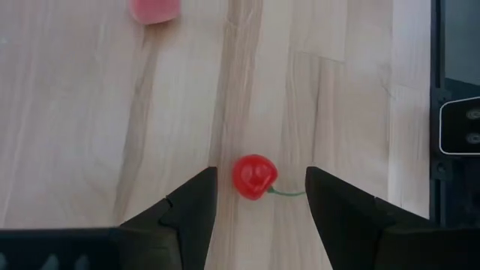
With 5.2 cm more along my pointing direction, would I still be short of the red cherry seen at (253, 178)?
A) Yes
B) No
B)
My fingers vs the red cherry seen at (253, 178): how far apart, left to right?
0.4 cm left
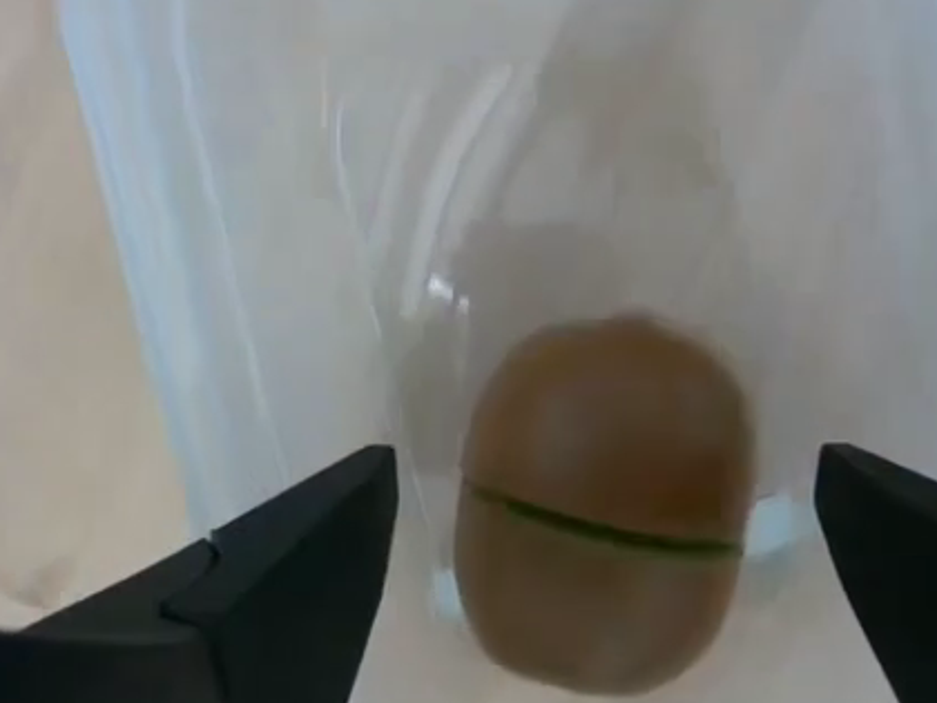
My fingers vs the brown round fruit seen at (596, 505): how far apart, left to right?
0.3 cm left
